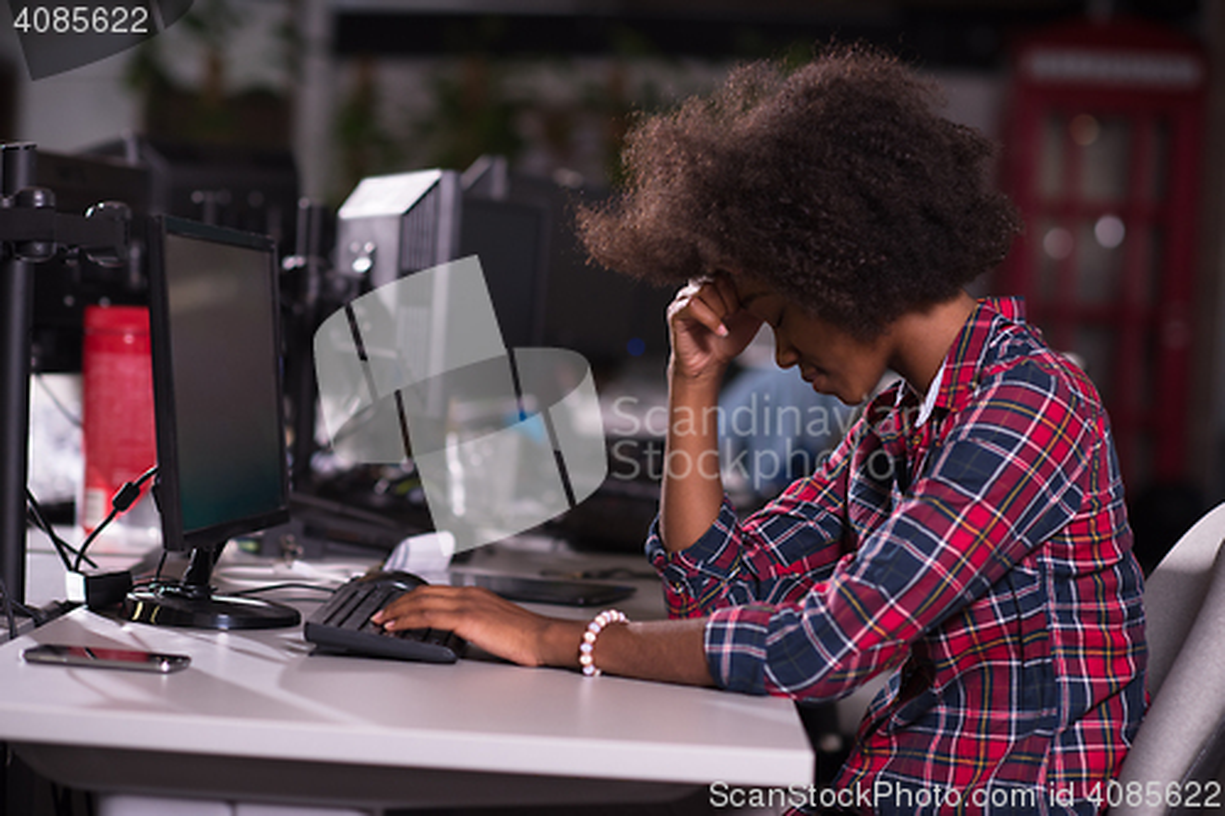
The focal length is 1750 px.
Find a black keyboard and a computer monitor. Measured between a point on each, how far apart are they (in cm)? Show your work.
Black keyboard: pixel (368, 635), depth ≈ 169.1 cm
Computer monitor: pixel (214, 412), depth ≈ 187.3 cm
Gap across the image ≈ 28.8 cm
Depth gap = 187.3 - 169.1 = 18.2 cm
Straight-line distance = √(gap across the image² + depth gap²) = √(28.8² + 18.2²) = 34.1 cm
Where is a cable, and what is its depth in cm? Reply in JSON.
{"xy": [116, 510], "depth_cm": 194.7}
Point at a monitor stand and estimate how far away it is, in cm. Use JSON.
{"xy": [204, 604], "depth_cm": 186.0}
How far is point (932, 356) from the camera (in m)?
1.762
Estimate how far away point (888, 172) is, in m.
1.650
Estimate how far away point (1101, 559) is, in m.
1.672
